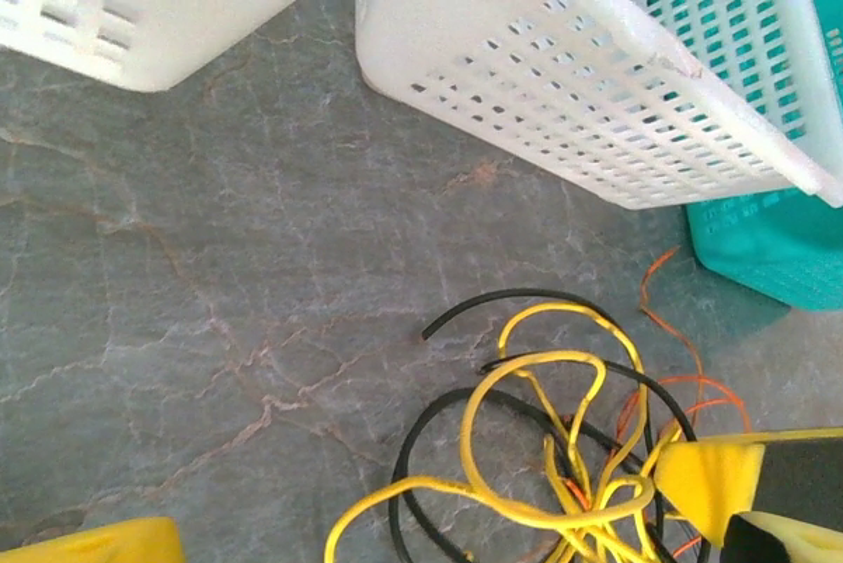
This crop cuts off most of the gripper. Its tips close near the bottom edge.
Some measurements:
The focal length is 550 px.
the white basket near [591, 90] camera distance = 192 mm
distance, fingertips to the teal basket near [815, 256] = 319 mm
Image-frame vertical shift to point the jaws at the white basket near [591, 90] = Up
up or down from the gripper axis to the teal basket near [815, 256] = Down
